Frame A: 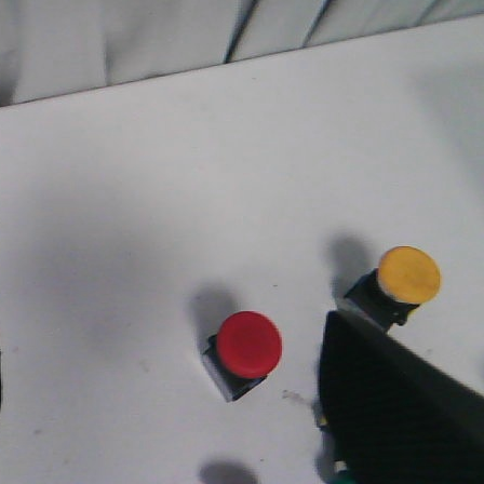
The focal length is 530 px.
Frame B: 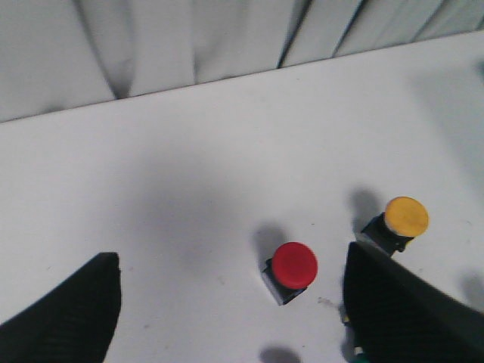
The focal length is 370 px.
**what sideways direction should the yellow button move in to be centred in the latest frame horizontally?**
left

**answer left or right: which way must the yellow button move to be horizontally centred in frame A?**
left

